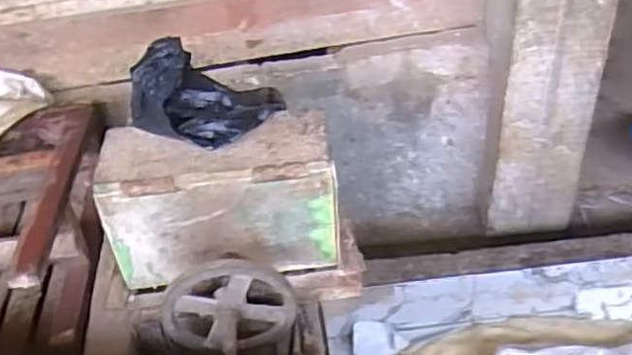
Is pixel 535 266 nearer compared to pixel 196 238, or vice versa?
pixel 196 238

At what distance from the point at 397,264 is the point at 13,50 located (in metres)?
1.075

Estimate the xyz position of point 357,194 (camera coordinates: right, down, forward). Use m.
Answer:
(0.128, 0.051, 2.093)

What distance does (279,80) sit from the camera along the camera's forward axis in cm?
175.3

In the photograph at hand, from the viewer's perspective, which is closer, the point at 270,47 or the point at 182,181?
the point at 182,181

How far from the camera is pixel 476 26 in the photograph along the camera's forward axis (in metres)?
1.805

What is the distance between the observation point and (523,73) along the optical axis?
1659mm

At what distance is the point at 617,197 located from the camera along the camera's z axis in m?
2.118

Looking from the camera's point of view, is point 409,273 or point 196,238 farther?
point 409,273

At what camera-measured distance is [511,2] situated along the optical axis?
5.086 ft

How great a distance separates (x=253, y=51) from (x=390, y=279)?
69.2 centimetres

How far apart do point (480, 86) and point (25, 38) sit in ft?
3.874

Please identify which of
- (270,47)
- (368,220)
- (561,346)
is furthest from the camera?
(368,220)

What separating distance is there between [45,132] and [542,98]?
1.175 metres

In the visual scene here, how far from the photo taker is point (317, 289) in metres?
1.103

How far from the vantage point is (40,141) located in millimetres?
1545

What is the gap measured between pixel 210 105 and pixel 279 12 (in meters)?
0.733

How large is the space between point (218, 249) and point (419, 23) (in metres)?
0.984

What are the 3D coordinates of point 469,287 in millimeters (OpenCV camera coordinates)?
(383, 274, 1720)

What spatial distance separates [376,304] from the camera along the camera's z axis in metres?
1.734

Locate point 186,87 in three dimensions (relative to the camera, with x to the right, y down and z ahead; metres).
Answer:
(-0.209, -0.146, 1.106)

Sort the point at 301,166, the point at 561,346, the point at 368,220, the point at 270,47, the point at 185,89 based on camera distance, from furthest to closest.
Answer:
1. the point at 368,220
2. the point at 270,47
3. the point at 561,346
4. the point at 185,89
5. the point at 301,166

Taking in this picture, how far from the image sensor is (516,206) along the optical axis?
6.342 ft
